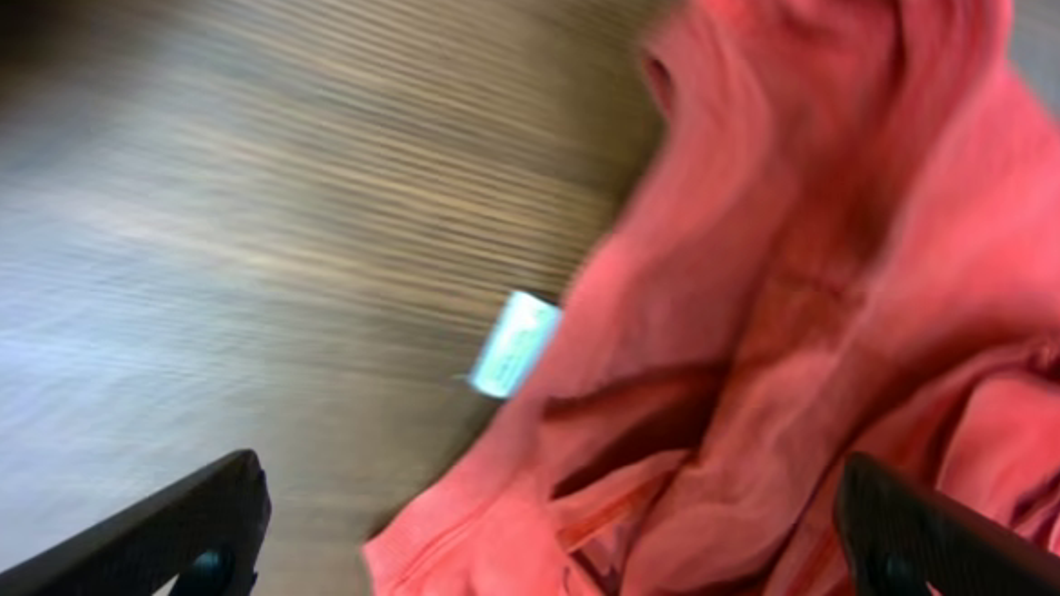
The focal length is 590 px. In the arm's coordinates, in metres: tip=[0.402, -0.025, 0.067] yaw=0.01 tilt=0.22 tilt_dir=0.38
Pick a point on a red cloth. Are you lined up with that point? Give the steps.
Red cloth: at (854, 288)
Where the gripper would land: (495, 289)
Gap right in the image ≈ 0.104 m
Gap up in the image ≈ -0.001 m
Image right, in the arm's axes = (cos(yaw), sin(yaw)) = (cos(0.01), sin(0.01)) = (1.000, 0.010)
Image up, in the arm's axes = (-sin(yaw), cos(yaw)) = (-0.010, 1.000)
Move = gap right × image right + gap up × image up = 0.104 × (1.000, 0.010) + (-0.001) × (-0.010, 1.000) = (0.104, 0.000) m
Goal = tip + move = (0.402, -0.025) + (0.104, 0.000) = (0.506, -0.025) m
Length of the move = √(0.104² + 0.000²) = 0.104 m
Lined up (within 0.02 m)? 0.104 ≥ 0.02, so no
